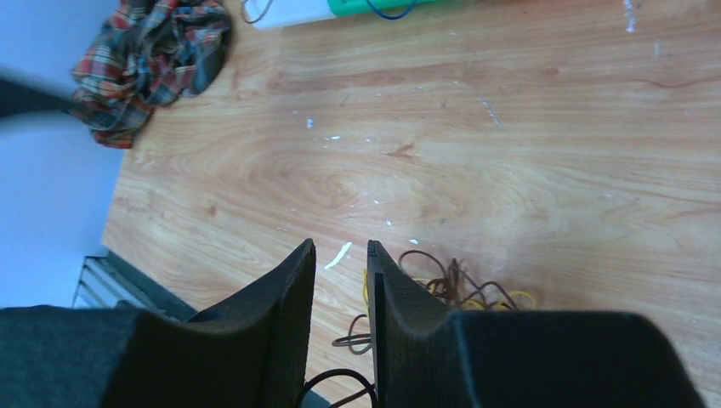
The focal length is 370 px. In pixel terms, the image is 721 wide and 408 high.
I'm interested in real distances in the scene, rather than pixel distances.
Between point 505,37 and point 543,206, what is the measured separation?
12.0cm

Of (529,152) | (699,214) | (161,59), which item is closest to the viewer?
(699,214)

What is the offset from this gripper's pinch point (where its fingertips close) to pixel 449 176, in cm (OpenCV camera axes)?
(7.0, -3.7, 10.7)

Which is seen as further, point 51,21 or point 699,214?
point 51,21

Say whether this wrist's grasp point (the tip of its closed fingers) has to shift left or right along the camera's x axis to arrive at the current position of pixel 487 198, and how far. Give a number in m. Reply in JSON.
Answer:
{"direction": "right", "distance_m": 0.090}

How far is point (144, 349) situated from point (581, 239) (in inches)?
8.63

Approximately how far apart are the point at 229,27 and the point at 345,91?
25.1 centimetres

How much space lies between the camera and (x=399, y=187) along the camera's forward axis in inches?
11.04

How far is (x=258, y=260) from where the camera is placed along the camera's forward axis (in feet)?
1.21

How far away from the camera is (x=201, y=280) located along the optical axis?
0.43 meters

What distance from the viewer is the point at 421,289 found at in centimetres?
9.4

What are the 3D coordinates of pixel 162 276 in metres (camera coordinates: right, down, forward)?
(-0.260, 0.100, 0.486)

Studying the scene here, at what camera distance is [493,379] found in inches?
1.19

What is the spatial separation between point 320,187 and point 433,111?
0.398 ft

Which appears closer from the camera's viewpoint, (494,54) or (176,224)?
(494,54)

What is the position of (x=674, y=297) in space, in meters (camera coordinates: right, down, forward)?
(0.151, 0.046, 0.173)

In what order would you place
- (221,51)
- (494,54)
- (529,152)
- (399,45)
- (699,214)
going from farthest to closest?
(221,51), (399,45), (494,54), (529,152), (699,214)

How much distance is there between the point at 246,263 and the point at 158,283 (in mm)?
195

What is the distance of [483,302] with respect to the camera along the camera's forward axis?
22.6 cm

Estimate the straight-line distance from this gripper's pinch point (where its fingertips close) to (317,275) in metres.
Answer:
0.17

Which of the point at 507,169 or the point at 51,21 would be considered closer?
the point at 507,169

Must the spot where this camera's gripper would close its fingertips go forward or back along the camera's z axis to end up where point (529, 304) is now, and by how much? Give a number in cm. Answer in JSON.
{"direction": "forward", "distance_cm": 6.1}

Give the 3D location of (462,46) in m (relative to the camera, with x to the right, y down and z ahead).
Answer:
(0.078, -0.115, 0.268)

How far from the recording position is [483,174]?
0.791ft

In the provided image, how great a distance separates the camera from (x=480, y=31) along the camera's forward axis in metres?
0.26

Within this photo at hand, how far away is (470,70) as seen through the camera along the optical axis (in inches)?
10.27

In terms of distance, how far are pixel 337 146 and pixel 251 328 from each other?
0.28 metres
